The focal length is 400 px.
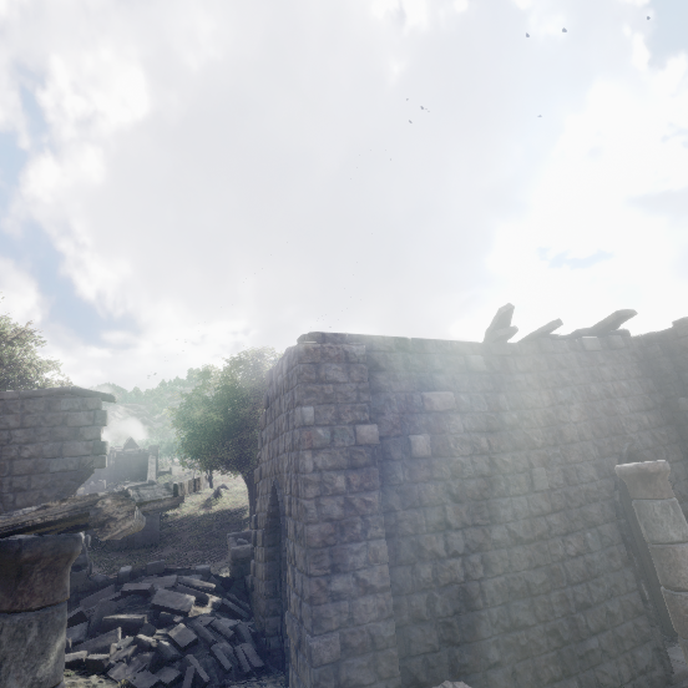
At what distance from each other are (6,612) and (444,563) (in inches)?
246

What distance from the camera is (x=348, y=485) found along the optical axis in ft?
21.4

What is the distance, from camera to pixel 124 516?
9.14 feet

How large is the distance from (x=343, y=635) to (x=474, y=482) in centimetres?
353

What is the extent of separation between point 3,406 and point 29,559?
36.1 ft

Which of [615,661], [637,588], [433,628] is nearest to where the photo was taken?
[433,628]

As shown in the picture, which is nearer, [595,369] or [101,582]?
[595,369]

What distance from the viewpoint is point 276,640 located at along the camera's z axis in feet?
31.2

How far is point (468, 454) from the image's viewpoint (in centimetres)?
801

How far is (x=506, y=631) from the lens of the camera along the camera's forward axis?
7.06m

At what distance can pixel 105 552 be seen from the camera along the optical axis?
2179cm

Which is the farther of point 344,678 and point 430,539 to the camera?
point 430,539

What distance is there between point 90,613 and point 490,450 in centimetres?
1183

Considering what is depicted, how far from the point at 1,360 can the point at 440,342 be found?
1722cm

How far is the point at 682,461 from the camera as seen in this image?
1014 centimetres

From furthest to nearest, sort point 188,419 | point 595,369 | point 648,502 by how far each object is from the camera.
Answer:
point 188,419
point 595,369
point 648,502

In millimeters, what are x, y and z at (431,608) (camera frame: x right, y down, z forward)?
(1426, 4355, 6733)

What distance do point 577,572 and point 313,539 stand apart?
552cm

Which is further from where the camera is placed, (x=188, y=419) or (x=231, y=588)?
(x=188, y=419)

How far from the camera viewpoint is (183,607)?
11179mm

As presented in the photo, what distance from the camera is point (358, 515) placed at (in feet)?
21.1

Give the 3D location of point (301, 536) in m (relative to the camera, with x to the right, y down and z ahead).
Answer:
(-0.69, 3.04, 6.33)

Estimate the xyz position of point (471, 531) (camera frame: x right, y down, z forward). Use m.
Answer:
(2.31, 3.42, 7.46)
